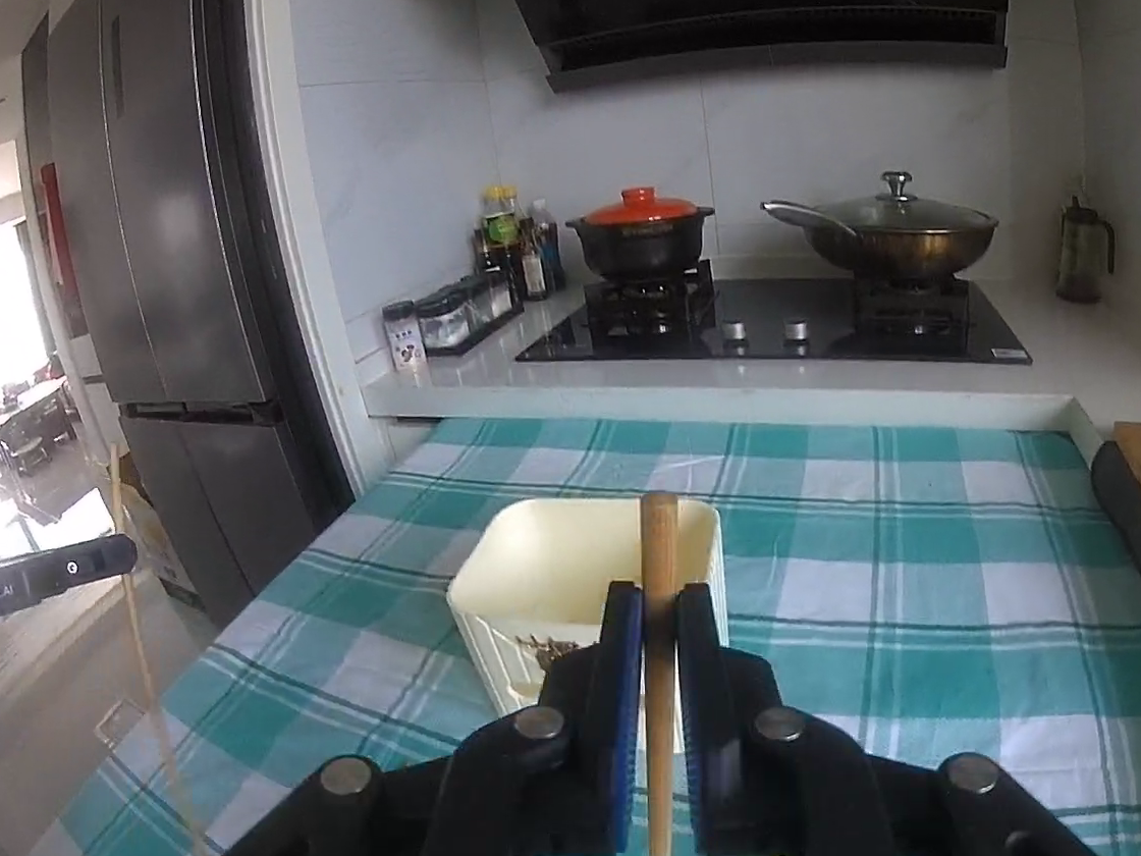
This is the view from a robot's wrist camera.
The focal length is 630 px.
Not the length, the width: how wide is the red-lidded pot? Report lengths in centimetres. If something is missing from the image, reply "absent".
The red-lidded pot: about 20.9cm.
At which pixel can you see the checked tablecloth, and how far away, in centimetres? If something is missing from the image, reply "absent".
(921,605), 47.4cm
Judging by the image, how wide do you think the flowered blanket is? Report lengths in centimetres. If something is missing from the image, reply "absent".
absent
